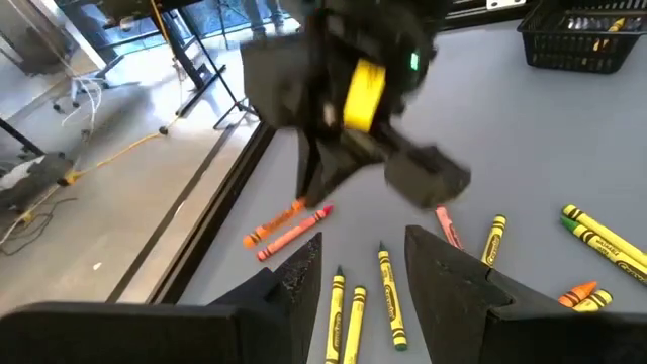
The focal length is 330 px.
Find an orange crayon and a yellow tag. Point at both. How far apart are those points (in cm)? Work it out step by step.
Orange crayon: at (297, 231), depth: about 33.3 cm
Yellow tag: at (367, 81), depth: about 17.5 cm
Difference across the image: about 11.4 cm
Depth difference = 33.3 - 17.5 = 15.8 cm
Total distance = sqrt(difference across the image^2 + depth difference^2) = sqrt(11.4^2 + 15.8^2) = 19.5 cm
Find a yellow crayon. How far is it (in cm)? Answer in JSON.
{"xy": [356, 332], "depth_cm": 24.4}
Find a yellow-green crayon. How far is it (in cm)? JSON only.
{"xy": [394, 309], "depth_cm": 24.5}
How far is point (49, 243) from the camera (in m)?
1.978
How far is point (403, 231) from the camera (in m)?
0.297
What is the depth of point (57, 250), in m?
1.894
